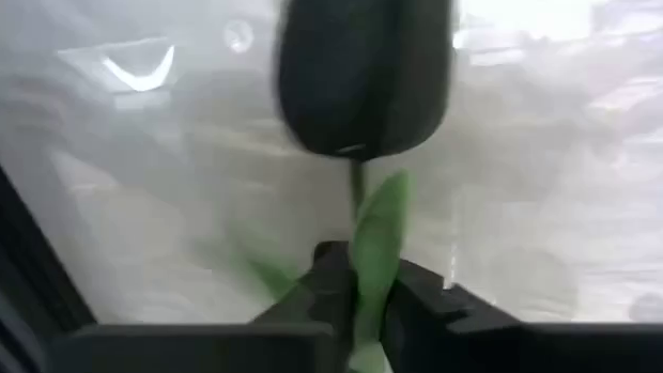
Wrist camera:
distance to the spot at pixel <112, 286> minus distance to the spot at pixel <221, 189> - 1 inch
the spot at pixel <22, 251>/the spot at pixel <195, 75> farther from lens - The spot at pixel <22, 251>
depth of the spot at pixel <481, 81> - 3 inches
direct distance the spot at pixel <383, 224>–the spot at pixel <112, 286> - 4 inches
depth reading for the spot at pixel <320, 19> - 3 inches
